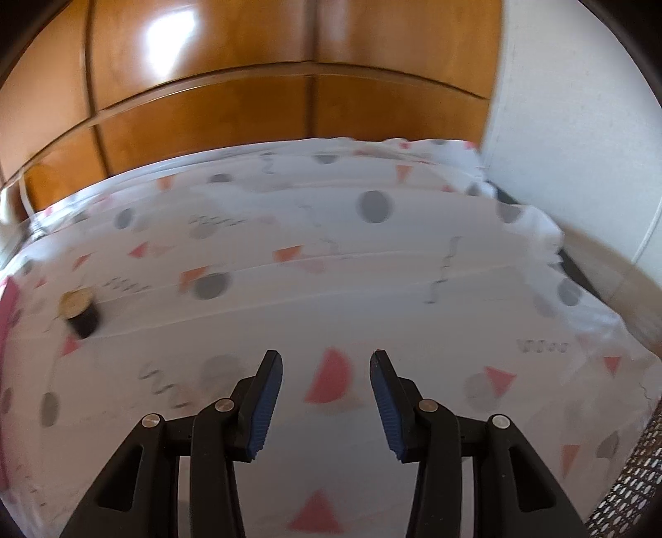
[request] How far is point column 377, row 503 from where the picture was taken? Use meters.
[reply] 0.092 m
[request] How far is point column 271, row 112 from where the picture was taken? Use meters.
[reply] 0.333 m
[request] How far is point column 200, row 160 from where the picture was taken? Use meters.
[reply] 0.337 m
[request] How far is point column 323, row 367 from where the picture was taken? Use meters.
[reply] 0.148 m
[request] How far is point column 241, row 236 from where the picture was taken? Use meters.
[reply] 0.233 m
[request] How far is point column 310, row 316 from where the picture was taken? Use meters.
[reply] 0.173 m
